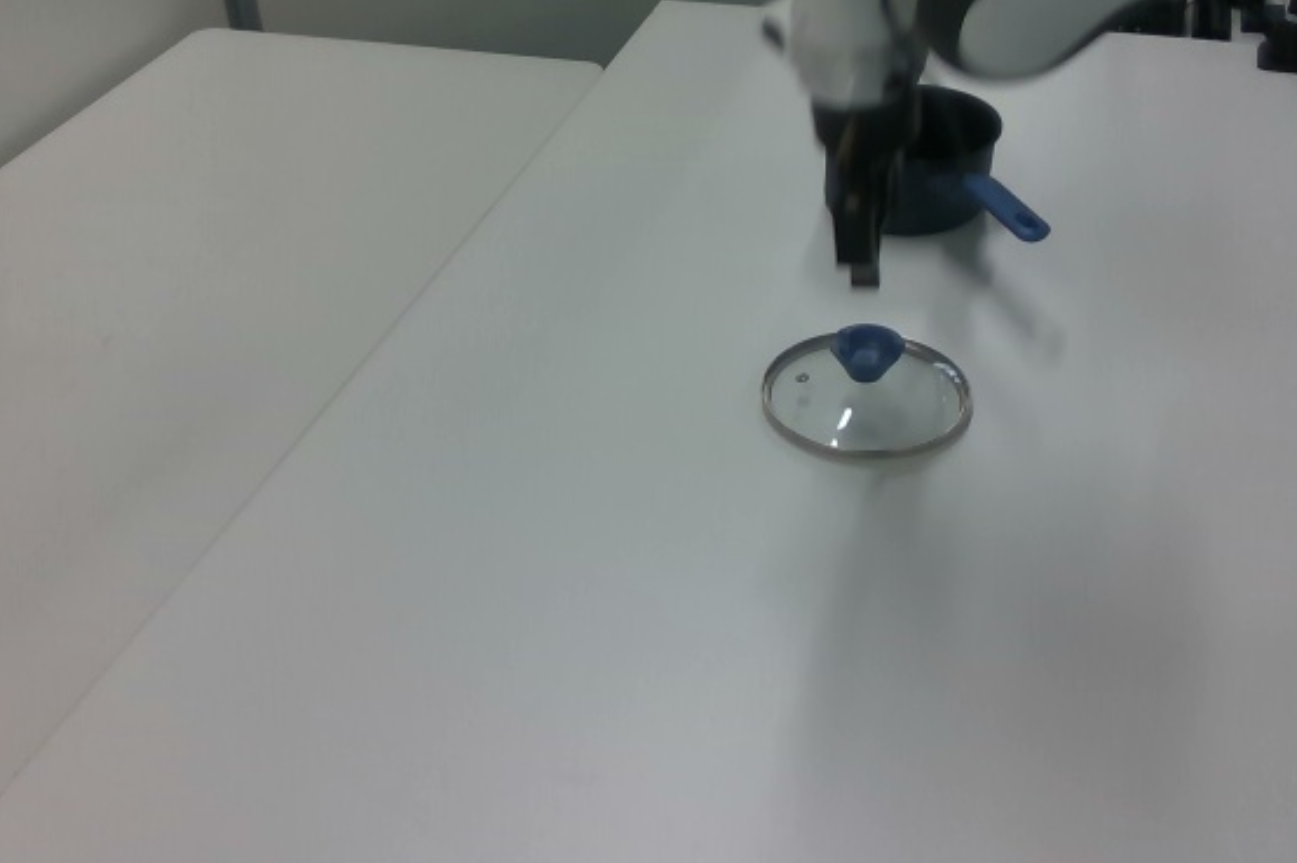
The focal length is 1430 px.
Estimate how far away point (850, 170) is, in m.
1.007
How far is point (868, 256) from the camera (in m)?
1.015
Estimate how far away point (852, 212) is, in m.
0.995
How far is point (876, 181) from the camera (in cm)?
101.5
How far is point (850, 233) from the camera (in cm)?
100.7
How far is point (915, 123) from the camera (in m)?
0.997
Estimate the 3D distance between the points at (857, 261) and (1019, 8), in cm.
26.3
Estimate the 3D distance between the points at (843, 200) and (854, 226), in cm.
2.4
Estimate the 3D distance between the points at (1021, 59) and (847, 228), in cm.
21.5
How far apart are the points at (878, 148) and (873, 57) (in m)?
0.082
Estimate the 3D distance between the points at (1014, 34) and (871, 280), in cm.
28.5
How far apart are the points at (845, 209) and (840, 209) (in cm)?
0.3
